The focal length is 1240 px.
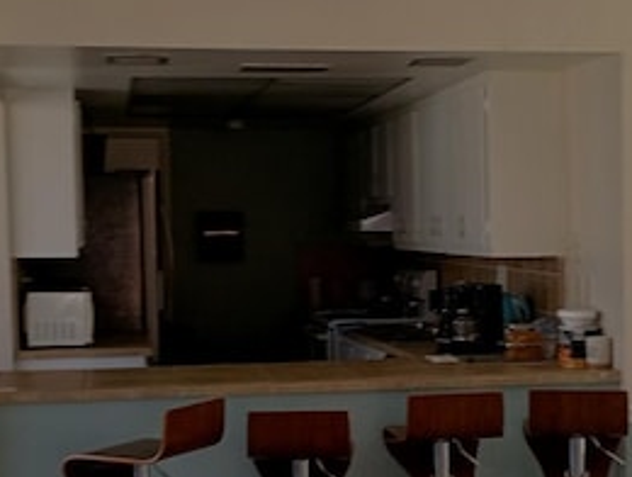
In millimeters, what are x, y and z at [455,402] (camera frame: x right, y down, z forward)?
(477, 560, 4214)

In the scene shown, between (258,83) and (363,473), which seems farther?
(258,83)

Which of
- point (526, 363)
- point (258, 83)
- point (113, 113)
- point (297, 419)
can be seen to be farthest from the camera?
point (113, 113)

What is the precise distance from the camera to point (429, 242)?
6160 mm

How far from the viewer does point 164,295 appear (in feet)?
25.2

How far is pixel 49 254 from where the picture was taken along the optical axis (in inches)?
217

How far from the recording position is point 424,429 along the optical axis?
13.8 ft

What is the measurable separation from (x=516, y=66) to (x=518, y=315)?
1.16m

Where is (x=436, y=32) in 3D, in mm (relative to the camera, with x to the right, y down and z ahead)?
(442, -752, 4591)

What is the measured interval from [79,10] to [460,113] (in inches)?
73.3

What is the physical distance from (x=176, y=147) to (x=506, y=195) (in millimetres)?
3447

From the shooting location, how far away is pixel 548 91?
5151 millimetres

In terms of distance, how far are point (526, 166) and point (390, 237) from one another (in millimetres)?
2496

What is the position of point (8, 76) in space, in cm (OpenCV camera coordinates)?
(-125, -66, 511)

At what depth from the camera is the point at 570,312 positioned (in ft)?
16.1

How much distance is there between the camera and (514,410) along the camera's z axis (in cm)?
473

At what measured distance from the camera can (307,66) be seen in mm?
5059

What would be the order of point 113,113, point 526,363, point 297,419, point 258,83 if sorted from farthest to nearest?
point 113,113, point 258,83, point 526,363, point 297,419

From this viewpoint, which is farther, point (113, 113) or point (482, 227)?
point (113, 113)

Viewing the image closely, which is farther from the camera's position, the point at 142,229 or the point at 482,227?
the point at 142,229

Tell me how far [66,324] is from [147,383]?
1497mm

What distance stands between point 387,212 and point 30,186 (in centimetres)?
220

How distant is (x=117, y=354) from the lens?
5827 millimetres
